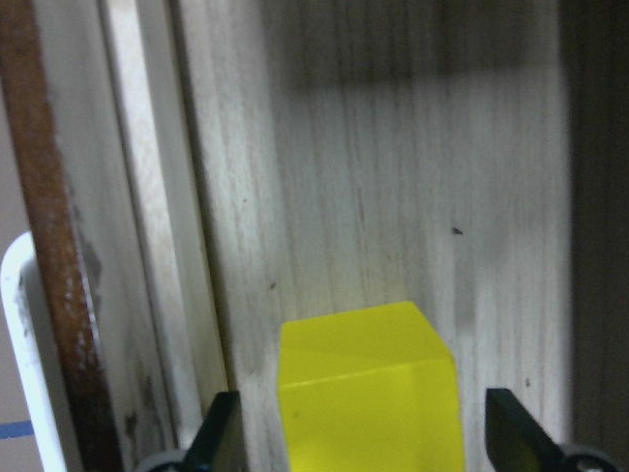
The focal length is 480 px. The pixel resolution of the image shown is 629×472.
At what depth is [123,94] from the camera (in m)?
0.123

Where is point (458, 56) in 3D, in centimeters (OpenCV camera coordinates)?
(5.0, -6.3, 16.7)

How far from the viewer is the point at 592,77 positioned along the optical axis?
171mm

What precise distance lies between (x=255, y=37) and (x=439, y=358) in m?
0.119

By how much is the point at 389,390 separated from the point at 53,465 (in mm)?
106

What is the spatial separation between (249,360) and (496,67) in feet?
0.464

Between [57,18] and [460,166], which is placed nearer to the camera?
[57,18]

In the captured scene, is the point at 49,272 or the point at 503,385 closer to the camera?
the point at 49,272

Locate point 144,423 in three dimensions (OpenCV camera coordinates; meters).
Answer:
(-0.042, 0.047, 0.122)

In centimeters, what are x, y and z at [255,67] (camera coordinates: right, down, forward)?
(-2.0, -5.7, 16.5)

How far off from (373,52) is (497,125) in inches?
2.03

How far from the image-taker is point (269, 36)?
163mm

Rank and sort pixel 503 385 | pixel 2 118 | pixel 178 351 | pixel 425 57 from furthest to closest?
pixel 2 118
pixel 503 385
pixel 425 57
pixel 178 351

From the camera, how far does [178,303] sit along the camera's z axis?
0.137 metres

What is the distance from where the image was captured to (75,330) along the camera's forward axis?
0.102 metres

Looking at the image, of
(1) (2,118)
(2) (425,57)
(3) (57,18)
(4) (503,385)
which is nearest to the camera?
(3) (57,18)

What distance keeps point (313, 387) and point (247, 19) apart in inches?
4.70

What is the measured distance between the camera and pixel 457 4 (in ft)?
0.533

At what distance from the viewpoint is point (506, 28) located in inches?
6.51

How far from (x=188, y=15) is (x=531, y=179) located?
0.439ft

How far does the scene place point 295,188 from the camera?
0.577 ft

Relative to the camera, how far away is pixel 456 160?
175 mm

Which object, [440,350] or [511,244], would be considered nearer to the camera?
[440,350]
